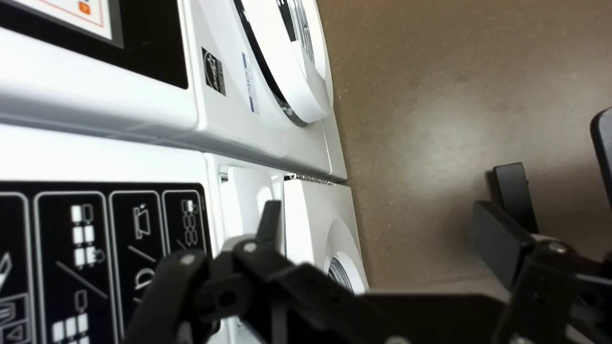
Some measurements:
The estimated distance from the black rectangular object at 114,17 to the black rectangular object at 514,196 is 102.6 cm.
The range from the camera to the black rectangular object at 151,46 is 25.4 cm.
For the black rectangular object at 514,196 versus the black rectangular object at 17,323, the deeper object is the black rectangular object at 514,196.
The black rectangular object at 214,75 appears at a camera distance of 32.8 cm.
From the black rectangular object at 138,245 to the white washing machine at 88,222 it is 3.3 cm.
